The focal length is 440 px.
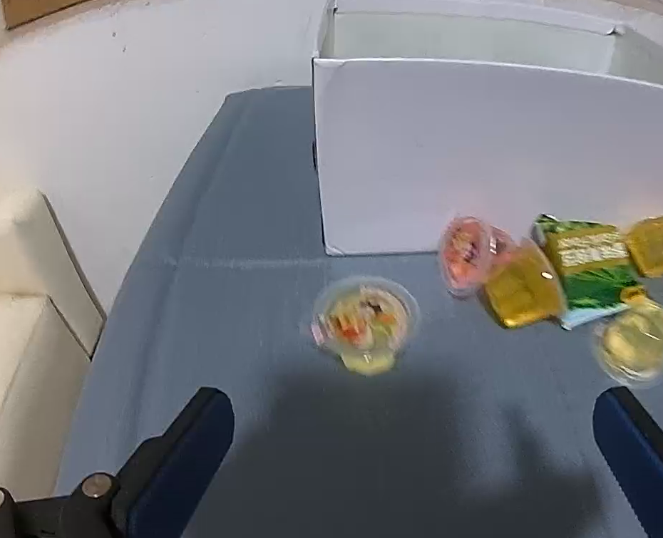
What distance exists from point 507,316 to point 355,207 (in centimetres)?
10.1

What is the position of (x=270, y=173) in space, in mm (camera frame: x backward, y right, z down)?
(-338, -49, -74)

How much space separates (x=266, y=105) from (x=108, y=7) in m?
0.280

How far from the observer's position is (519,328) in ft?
0.706

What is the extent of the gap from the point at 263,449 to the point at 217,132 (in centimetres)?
31.7

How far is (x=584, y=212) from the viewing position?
0.771 feet

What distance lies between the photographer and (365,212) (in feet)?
0.794

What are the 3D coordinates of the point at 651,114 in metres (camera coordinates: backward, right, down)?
(-0.183, 0.172, -0.087)

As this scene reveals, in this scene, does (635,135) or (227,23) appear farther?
(227,23)

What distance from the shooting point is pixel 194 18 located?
45.7cm

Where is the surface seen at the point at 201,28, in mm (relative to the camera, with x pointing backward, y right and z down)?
(-466, -172, -288)

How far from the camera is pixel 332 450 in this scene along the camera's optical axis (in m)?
0.178

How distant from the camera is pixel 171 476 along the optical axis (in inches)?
3.13

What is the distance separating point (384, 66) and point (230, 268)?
14.7 cm

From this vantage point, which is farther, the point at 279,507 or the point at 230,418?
the point at 279,507

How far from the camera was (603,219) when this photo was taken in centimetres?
23.9

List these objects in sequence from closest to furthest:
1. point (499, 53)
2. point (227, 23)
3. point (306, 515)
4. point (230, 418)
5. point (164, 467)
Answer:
point (164, 467) < point (230, 418) < point (306, 515) < point (499, 53) < point (227, 23)

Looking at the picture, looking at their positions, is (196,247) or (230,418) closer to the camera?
(230,418)

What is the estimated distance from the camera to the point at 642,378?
0.182 metres

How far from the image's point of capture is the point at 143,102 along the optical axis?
20.91 inches

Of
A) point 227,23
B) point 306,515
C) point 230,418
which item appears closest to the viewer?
point 230,418

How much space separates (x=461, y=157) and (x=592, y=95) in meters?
0.078

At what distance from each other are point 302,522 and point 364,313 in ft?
0.312
